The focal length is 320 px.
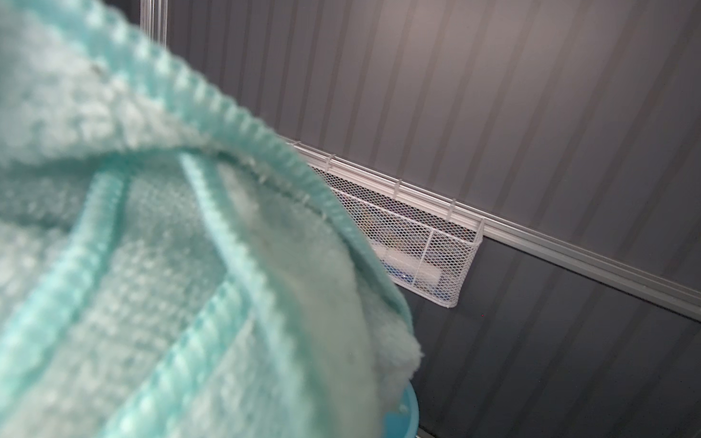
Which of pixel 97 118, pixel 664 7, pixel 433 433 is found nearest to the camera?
pixel 97 118

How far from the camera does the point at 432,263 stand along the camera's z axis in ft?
1.813

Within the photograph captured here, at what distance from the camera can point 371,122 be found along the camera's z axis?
1.975ft

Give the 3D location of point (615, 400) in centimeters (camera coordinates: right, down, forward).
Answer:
(42.2, 26.8, 59.8)

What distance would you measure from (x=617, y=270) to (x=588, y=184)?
12.7cm

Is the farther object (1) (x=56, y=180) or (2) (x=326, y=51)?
(2) (x=326, y=51)

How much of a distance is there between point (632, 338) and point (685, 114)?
0.313 meters

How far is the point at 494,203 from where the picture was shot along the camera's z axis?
575mm

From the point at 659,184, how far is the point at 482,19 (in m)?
0.329

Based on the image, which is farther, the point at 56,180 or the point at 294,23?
the point at 294,23

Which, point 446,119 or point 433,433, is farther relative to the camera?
point 433,433

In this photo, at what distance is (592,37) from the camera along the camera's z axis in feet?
1.528

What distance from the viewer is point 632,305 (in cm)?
54.9

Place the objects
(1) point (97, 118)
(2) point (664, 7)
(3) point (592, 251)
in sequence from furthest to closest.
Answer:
(3) point (592, 251)
(2) point (664, 7)
(1) point (97, 118)

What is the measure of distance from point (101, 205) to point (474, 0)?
0.591 meters

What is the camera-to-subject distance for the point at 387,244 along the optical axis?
0.591m

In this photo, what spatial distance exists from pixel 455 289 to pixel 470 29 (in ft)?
1.249

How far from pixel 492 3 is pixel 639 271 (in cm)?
43.2

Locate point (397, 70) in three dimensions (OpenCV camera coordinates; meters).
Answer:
(0.081, -0.244, 0.558)

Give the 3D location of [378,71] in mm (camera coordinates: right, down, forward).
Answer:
(47, -249, 569)

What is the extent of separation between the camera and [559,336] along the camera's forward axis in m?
0.601

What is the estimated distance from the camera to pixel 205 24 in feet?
2.156

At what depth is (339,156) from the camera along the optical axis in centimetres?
64.4
